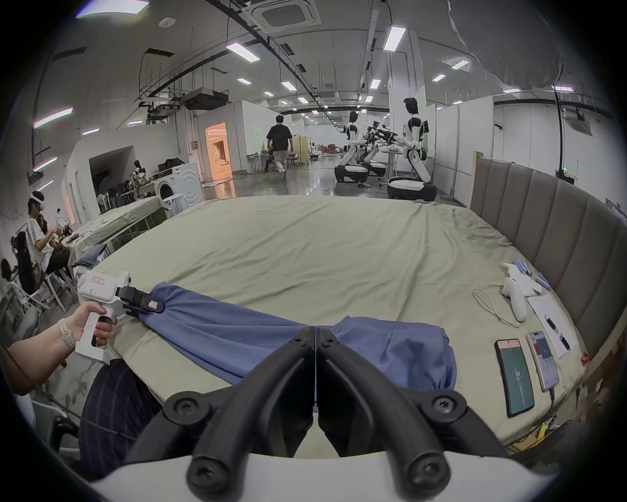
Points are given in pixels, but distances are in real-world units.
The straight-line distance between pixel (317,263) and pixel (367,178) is 456 cm.
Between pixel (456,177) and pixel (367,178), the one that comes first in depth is pixel (456,177).
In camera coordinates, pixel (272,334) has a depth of 26 cm.
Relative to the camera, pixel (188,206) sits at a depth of 246 cm.
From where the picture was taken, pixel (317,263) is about 49 cm away.
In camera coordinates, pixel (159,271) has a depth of 48 cm.
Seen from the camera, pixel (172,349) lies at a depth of 26 cm.
